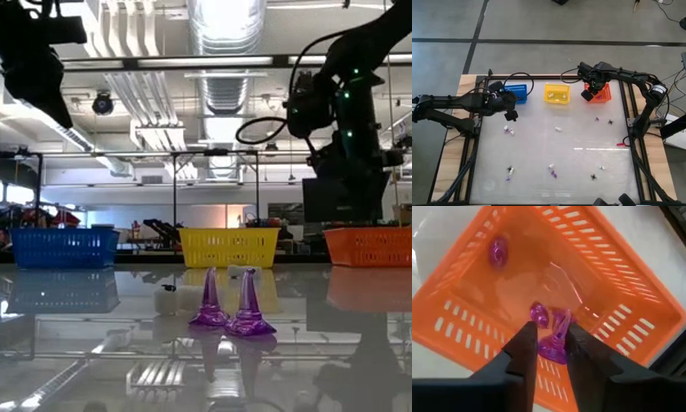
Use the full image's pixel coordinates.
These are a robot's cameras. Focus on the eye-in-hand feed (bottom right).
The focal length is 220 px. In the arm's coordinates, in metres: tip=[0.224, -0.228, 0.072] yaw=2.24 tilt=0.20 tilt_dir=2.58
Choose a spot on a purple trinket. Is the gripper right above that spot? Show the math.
Purple trinket: pixel (555, 339)
Going straight down, the gripper lands at: (530, 294)
Gap right in the picture ≈ 0.022 m
Gap up in the picture ≈ -0.042 m
Picture right, in the arm's axes = (cos(yaw), sin(yaw)) = (cos(2.24), sin(2.24)) = (-0.620, 0.784)
Picture up, in the arm's axes = (-sin(yaw), cos(yaw)) = (-0.784, -0.620)
Move = gap right × picture right + gap up × picture up = 0.022 × (-0.620, 0.784) + (-0.042) × (-0.784, -0.620) = (0.019, 0.043) m
Target = tip + move = (0.224, -0.228) + (0.019, 0.043) = (0.243, -0.185) m
Length of the move = √(0.019² + 0.043²) = 0.047 m
Lined up (within 0.02 m)? 0.047 ≥ 0.02, so no
